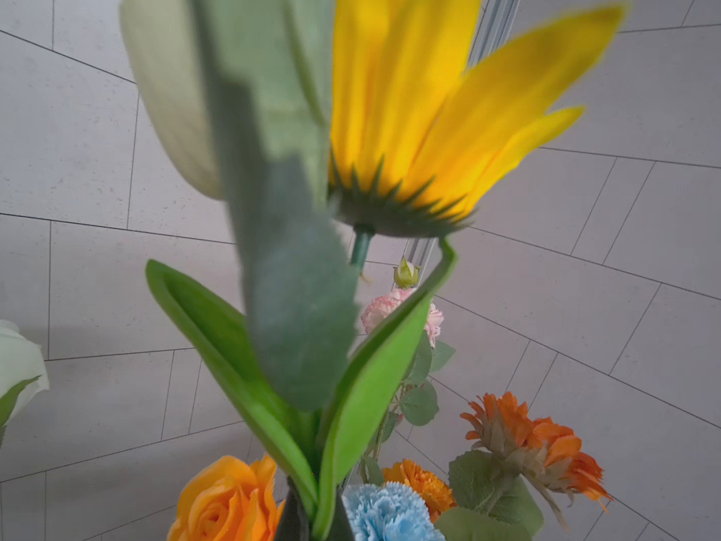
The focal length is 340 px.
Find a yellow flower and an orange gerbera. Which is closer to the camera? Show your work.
Yellow flower: pixel (228, 514), depth ≈ 17.5 cm
Orange gerbera: pixel (534, 448), depth ≈ 23.0 cm
Compare the depths: 17.5 < 23.0
Closer: yellow flower
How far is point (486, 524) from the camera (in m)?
0.231
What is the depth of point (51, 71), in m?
0.257
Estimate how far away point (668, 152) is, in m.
0.397
